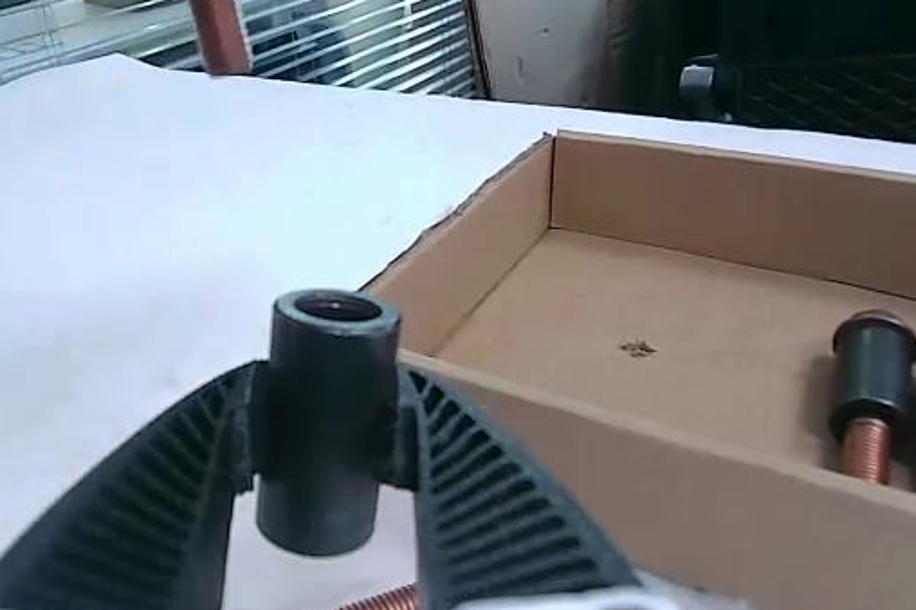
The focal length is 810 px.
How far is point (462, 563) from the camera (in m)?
0.09
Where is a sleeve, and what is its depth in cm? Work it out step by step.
Location: (329, 352)
Opposite edges: (317, 556), (329, 290)
Size in pixels = sqrt((329 - 317)**2 + (556 - 290)**2) = 266 px
Physical size ~ 3.9 cm
Distance from the camera = focal length * physical size / size in pixels = 810 * 3.9 / 266 = 11.9 cm
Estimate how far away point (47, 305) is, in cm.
34.3
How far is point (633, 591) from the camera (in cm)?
8.2
